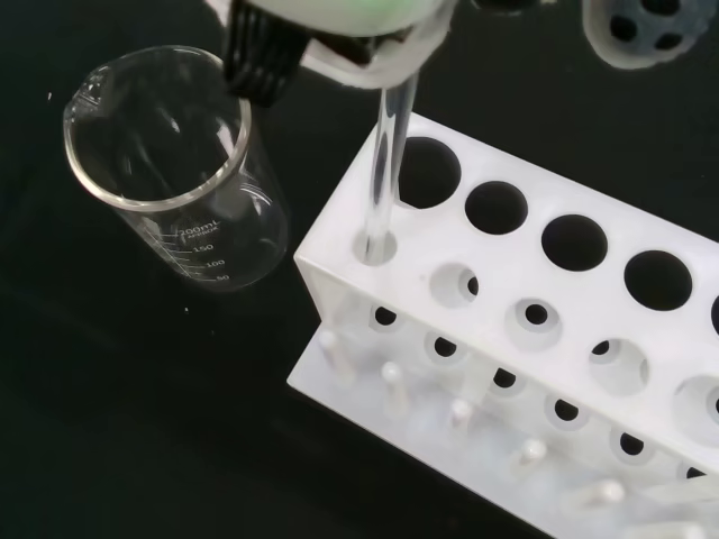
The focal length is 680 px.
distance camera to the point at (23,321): 33.0 centimeters
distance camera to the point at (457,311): 22.7 centimeters
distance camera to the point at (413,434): 29.4 centimeters
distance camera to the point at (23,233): 34.7 centimeters
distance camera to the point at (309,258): 23.7 centimeters
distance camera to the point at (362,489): 29.0 centimeters
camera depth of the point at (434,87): 35.9 centimeters
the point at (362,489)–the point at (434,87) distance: 20.4 centimeters
